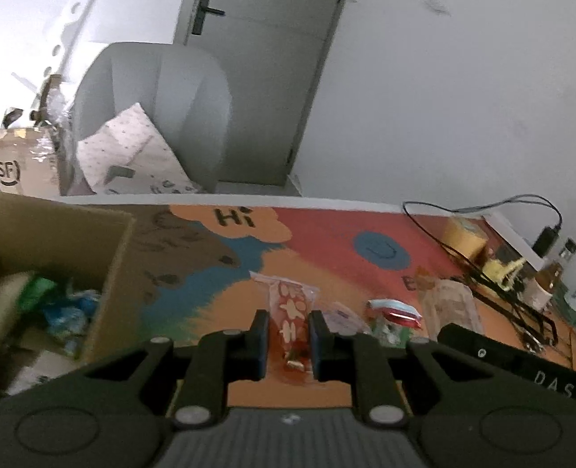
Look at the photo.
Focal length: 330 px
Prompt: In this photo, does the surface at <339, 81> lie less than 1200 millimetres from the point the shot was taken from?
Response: no

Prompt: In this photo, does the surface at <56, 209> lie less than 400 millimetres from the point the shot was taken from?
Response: yes

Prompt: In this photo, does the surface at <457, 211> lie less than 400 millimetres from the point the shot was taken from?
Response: no

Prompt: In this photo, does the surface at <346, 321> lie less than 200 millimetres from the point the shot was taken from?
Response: no

